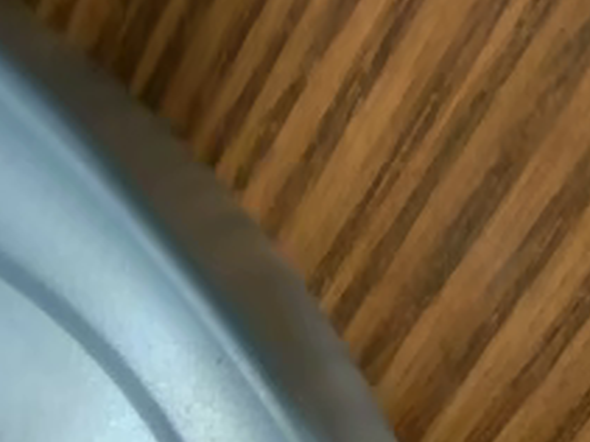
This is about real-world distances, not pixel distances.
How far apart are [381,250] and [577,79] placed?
28 millimetres

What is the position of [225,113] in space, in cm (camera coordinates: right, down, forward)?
(-0.7, -1.2, 10.6)

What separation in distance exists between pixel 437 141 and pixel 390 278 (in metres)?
0.016

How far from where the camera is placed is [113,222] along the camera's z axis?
10.4cm

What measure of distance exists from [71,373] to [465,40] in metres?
0.060

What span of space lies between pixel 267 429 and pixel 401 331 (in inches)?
0.73

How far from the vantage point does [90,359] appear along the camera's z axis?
0.366 feet

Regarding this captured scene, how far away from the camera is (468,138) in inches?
3.80

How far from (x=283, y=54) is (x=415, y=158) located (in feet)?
0.059

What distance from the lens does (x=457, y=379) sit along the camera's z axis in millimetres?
102

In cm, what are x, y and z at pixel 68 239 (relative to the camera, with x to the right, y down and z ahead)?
(-2.4, 0.2, 10.7)

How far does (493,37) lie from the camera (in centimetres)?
9.4

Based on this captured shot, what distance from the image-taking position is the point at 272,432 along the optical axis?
0.102m

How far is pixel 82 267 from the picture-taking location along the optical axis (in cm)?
10.7

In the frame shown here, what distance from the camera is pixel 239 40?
104 millimetres

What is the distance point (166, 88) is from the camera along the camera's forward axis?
0.108 meters

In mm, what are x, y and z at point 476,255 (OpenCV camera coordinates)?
(20, 4, 98)
